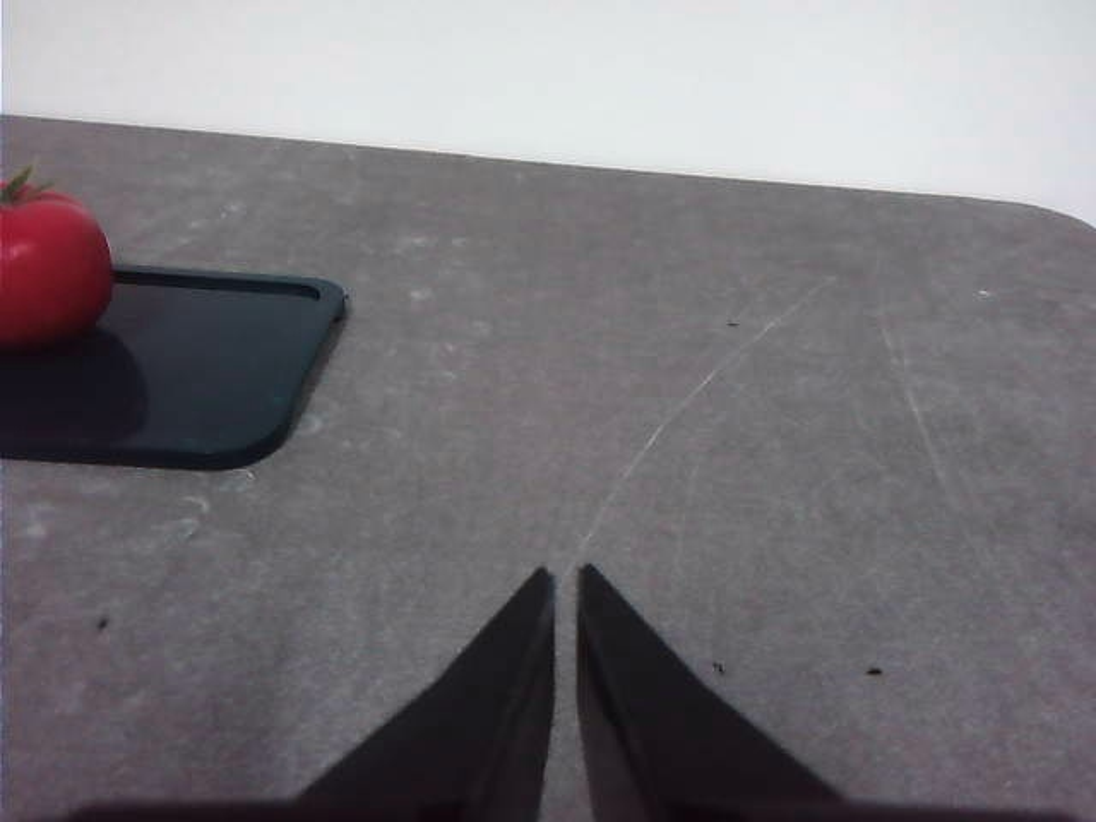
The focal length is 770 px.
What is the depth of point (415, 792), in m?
0.067
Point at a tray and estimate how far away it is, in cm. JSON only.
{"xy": [189, 377], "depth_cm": 35.3}
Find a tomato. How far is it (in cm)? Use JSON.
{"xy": [55, 252], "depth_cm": 32.9}
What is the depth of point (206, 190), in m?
0.549
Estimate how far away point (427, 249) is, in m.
0.505
